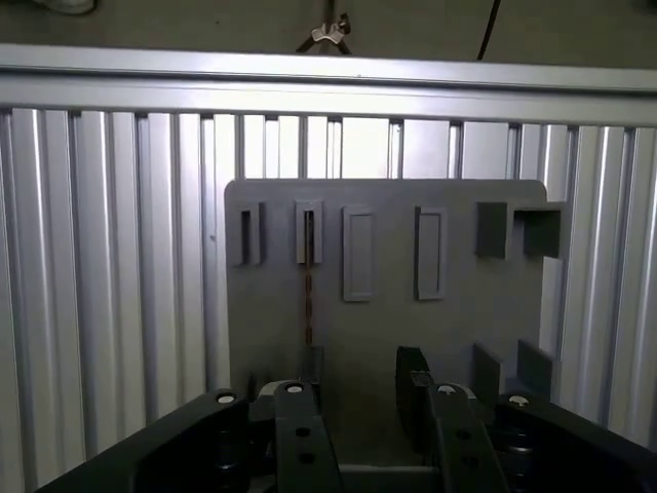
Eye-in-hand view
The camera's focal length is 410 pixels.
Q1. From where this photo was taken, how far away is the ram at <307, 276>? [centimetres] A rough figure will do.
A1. Approximately 25cm

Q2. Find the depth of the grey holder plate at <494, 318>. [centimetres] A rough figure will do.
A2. Approximately 27cm

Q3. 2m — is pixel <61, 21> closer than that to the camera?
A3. Yes

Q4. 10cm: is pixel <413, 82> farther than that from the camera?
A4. Yes

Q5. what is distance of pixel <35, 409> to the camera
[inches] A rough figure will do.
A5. Approximately 10in

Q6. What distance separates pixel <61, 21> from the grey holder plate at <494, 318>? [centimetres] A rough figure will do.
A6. Approximately 117cm

